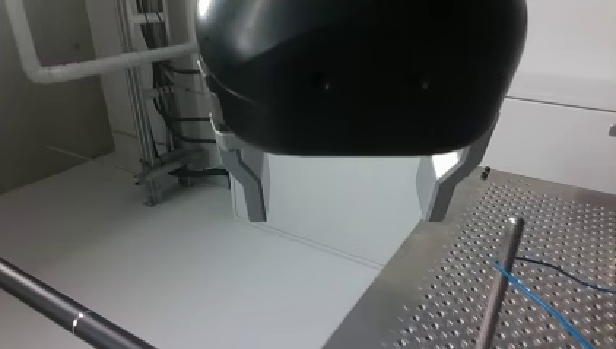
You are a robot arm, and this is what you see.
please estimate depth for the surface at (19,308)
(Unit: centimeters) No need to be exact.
Approximately 150cm.

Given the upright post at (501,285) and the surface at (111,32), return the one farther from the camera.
The surface at (111,32).

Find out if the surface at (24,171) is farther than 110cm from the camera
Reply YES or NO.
YES.

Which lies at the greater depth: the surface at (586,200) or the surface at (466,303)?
The surface at (586,200).

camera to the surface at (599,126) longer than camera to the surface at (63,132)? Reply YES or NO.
NO.

